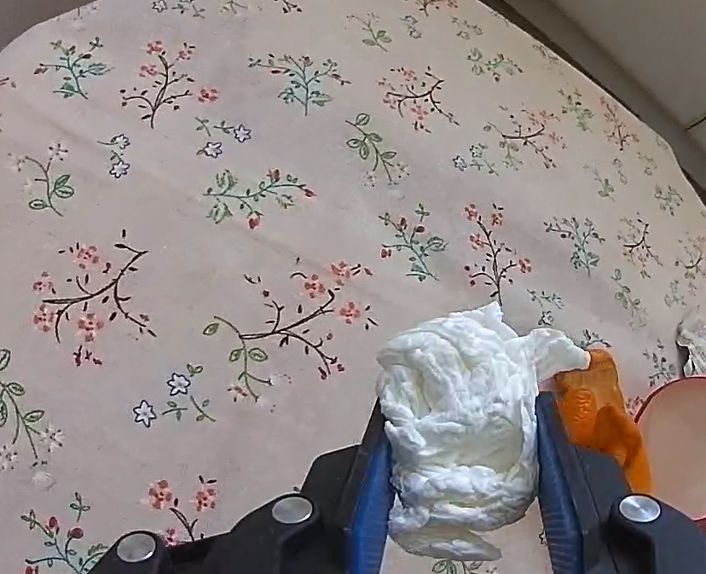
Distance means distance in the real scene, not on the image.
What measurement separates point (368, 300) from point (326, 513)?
16.6 centimetres

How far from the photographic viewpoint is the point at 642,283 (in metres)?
0.337

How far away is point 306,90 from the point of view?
0.890ft

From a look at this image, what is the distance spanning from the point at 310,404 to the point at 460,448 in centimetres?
12.3

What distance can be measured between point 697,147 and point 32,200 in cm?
107.8

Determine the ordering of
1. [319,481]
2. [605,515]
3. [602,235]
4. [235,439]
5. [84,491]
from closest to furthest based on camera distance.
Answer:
[605,515] → [319,481] → [84,491] → [235,439] → [602,235]

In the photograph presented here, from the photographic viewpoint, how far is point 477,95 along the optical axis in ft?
1.075

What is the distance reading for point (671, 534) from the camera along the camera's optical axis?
0.061 m

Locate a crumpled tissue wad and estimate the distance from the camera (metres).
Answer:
(464, 426), 0.101 metres

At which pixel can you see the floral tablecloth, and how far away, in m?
(134,229), 0.210 m

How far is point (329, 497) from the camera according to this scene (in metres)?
0.085

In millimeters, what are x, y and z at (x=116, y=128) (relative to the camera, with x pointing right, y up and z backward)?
(-113, 71, -220)

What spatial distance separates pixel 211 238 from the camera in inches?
8.79

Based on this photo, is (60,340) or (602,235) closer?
(60,340)

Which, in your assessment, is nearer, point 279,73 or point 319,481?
point 319,481

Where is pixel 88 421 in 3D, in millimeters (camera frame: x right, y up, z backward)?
(-103, -50, -178)

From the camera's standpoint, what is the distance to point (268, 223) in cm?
23.6

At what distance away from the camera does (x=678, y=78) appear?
76.7 cm

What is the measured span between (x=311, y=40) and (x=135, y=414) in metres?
0.223
